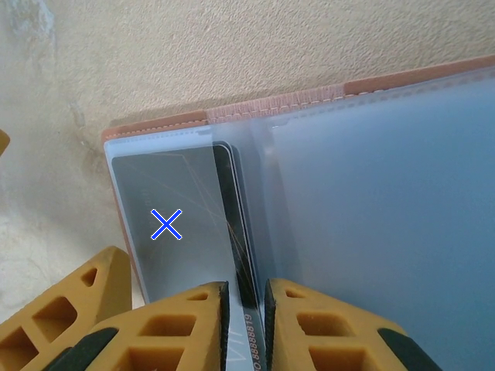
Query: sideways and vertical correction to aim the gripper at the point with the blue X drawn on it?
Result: 2.9 cm to the left and 1.1 cm up should do it.
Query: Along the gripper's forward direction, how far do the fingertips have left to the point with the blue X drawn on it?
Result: About 2.1 cm along the axis.
